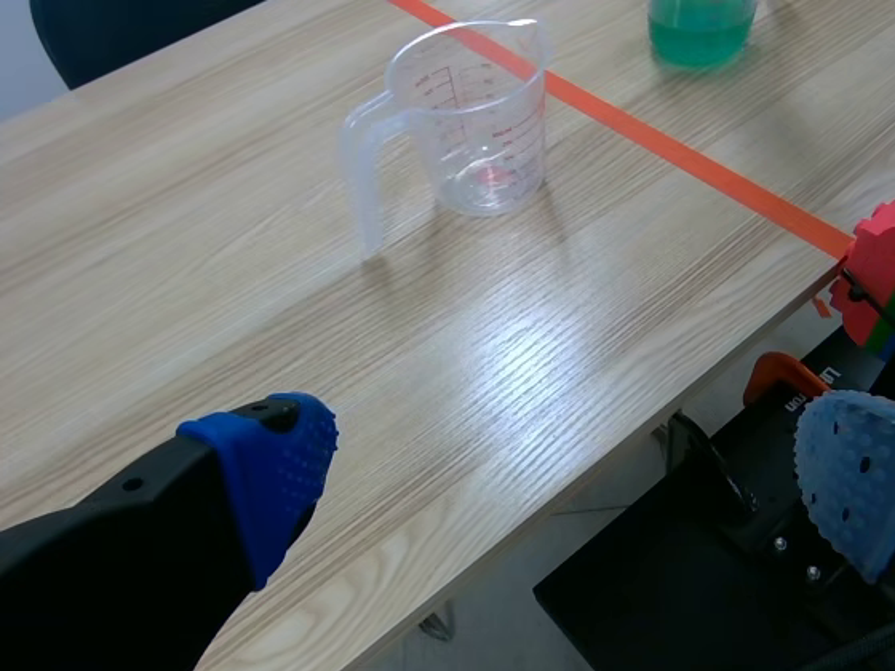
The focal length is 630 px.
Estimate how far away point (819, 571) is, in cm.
45.8
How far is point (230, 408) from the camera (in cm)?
34.6
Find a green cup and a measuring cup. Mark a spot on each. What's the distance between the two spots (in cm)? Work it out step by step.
Green cup: pixel (694, 32), depth ≈ 44.5 cm
Measuring cup: pixel (464, 95), depth ≈ 39.9 cm
Offset across the image ≈ 17.4 cm
Depth offset = 44.5 − 39.9 = 4.6 cm
Total distance = √(offset across the image² + depth offset²) = √(17.4² + 4.6²) = 18.0 cm
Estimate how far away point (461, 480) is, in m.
0.30
